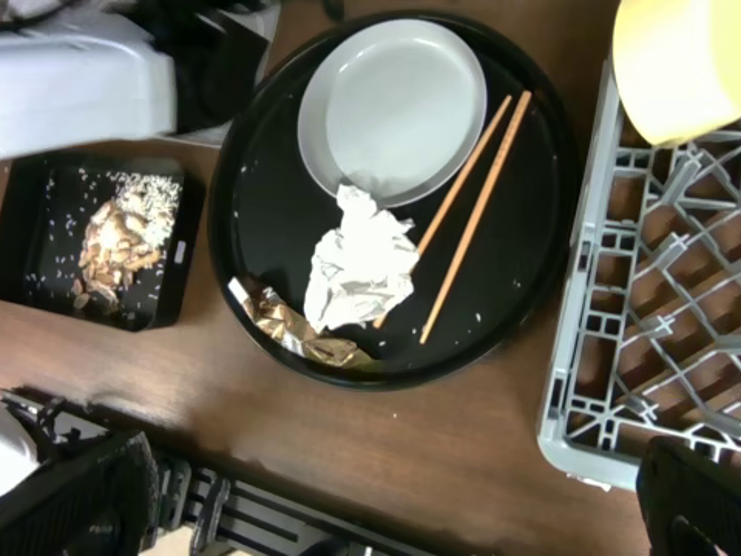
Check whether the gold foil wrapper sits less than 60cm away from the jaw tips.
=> yep
